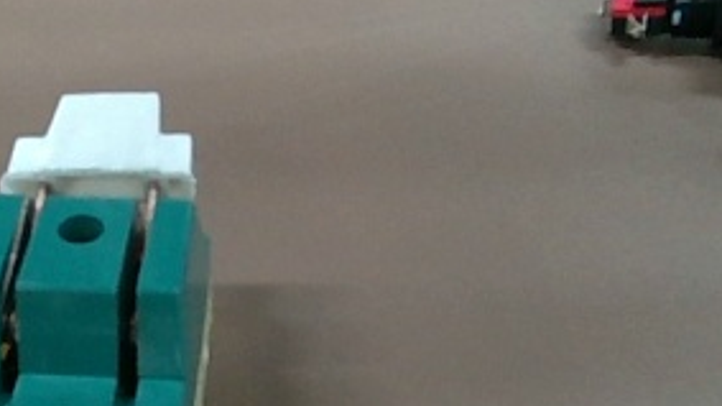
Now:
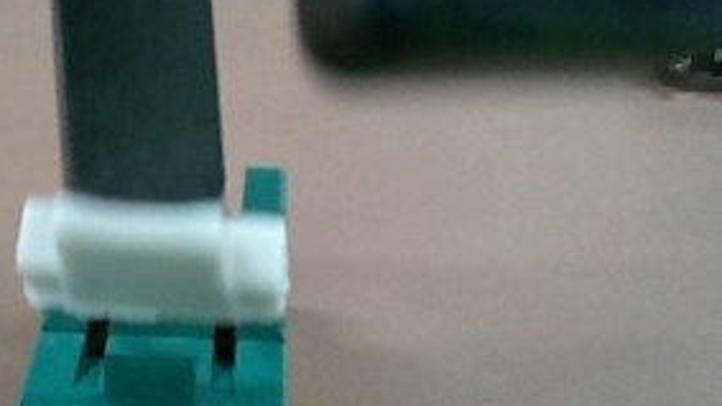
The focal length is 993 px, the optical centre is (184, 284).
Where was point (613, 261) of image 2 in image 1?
[543, 253]
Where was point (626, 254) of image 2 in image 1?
[557, 244]
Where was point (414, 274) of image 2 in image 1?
[345, 270]
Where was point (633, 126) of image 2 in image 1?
[584, 97]
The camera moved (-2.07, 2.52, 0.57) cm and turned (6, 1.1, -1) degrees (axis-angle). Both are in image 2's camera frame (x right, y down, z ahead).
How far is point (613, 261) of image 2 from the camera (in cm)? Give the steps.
Match in image 1: (543, 253)
Lens distortion: small
Corrected for the turn = (543, 253) rotated by (-6, -1.1, 1) degrees = (522, 363)
Shift in y = 363 − 261 = 102 px
Pixels from centre = 363 − 284 = 79 px
Depth = (focal length × move down − pixels from centre × move ahead) / shift = (993 × 2.52 − 79 × 0.57) / 102 = (2502.36 − 45.03) / 102 = 2457.33 / 102 = 24.1 cm
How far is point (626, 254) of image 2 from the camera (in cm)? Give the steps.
Match in image 1: (557, 244)
Lens distortion: small
Corrected for the turn = (557, 244) rotated by (-6, -1.1, 1) degrees = (536, 354)
Shift in y = 354 − 254 = 100 px
Pixels from centre = 354 − 284 = 70 px
Depth = (focal length × move down − pixels from centre × move ahead) / shift = (993 × 2.52 − 70 × 0.57) / 100 = (2502.36 − 39.9) / 100 = 2462.46 / 100 = 24.6 cm
